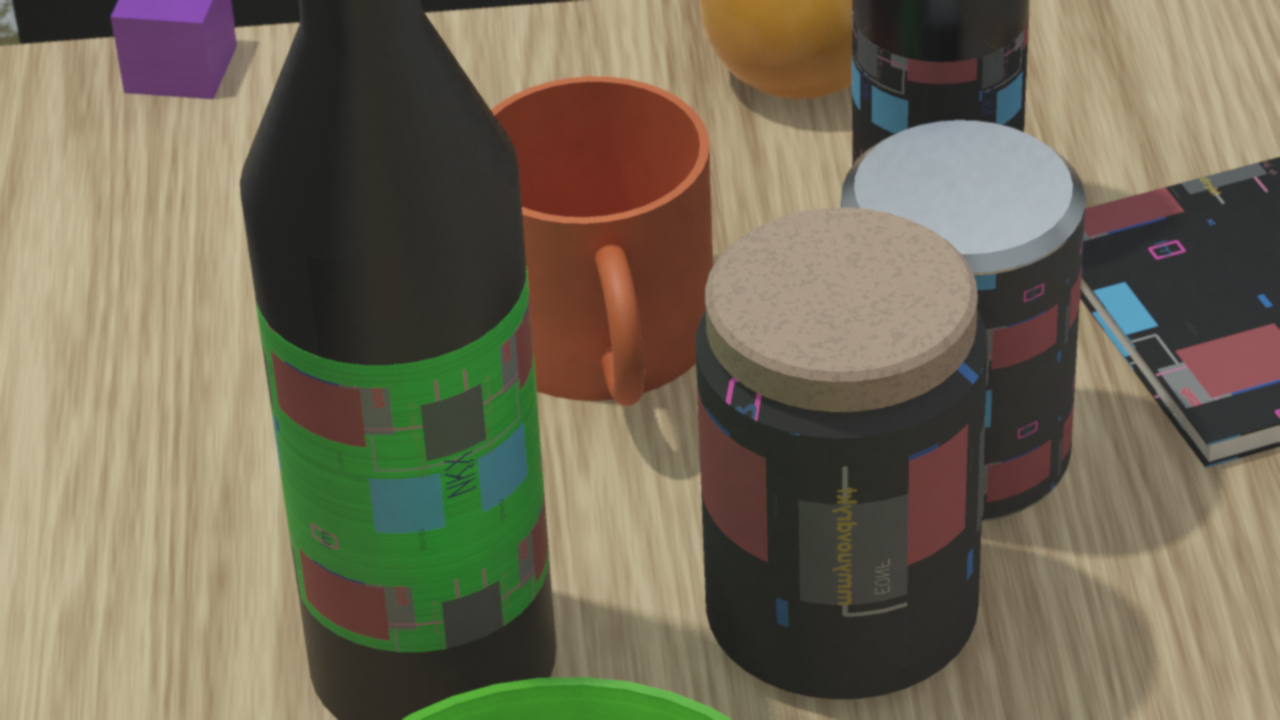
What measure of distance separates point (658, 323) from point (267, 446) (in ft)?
0.442

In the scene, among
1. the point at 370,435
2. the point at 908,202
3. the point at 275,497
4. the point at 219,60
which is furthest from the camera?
the point at 219,60

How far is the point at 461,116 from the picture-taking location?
91.5 centimetres

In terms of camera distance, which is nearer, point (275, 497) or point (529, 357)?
point (529, 357)

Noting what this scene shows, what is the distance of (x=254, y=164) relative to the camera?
927mm

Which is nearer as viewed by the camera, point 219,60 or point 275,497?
point 275,497

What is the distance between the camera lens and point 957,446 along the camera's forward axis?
986 millimetres

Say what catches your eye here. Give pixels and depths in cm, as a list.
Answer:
- cube [173, 46]: 127.2 cm

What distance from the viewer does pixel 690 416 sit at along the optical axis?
44.89 inches

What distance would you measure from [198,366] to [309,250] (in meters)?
0.264

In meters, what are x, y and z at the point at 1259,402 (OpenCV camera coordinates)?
(0.200, 0.014, 1.118)

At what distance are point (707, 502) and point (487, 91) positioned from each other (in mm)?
307

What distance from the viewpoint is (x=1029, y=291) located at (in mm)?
1034

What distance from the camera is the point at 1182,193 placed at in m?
1.202

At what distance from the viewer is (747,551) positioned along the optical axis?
1008mm

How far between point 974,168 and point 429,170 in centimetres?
21.6

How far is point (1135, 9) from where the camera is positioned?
130.5cm

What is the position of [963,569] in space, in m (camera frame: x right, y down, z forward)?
(0.096, 0.062, 1.023)
